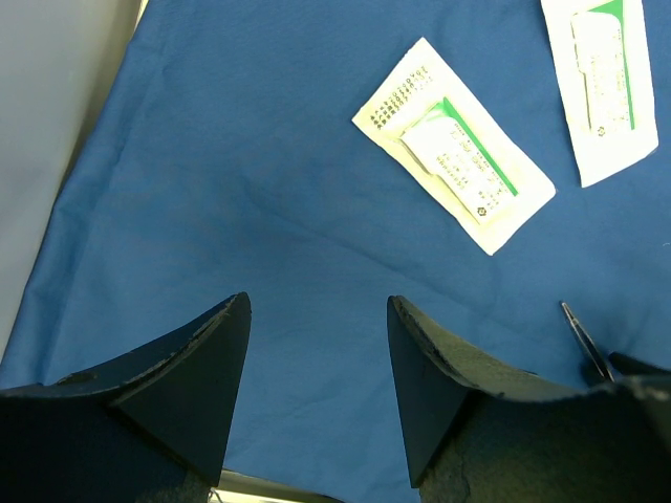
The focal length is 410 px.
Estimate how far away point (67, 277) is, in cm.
22.8
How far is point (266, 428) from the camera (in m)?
0.29
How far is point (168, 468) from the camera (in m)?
0.08
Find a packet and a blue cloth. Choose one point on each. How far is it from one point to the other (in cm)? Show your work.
Packet: pixel (423, 115), depth: about 24.2 cm
Blue cloth: pixel (226, 177), depth: about 23.9 cm
Gap across the image: about 12.0 cm
Depth gap = 24.2 - 23.9 = 0.3 cm
Distance = sqrt(gap across the image^2 + depth gap^2) = sqrt(12.0^2 + 0.3^2) = 12.0 cm
